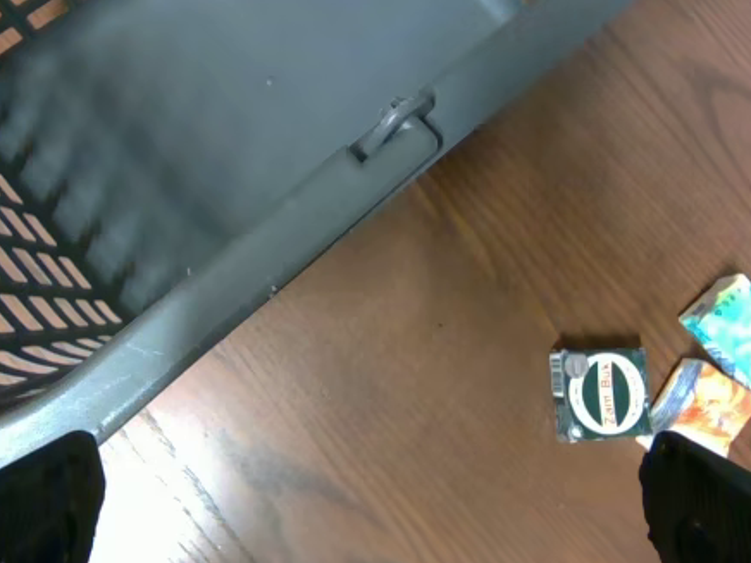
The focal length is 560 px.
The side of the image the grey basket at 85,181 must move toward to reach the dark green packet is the right.
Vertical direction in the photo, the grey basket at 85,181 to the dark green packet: down.
